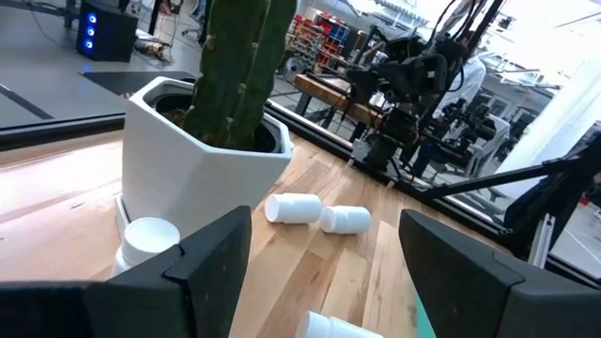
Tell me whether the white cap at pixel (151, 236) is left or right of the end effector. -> left
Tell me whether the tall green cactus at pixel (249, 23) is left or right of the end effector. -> left
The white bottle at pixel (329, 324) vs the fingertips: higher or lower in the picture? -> lower
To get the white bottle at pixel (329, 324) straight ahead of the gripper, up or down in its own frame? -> down
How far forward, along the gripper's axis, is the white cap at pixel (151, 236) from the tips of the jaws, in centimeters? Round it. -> about 8 cm
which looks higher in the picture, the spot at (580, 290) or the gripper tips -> the gripper tips
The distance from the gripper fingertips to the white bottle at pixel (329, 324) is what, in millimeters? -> about 175 mm
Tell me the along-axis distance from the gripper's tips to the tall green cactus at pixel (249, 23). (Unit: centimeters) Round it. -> about 13 cm
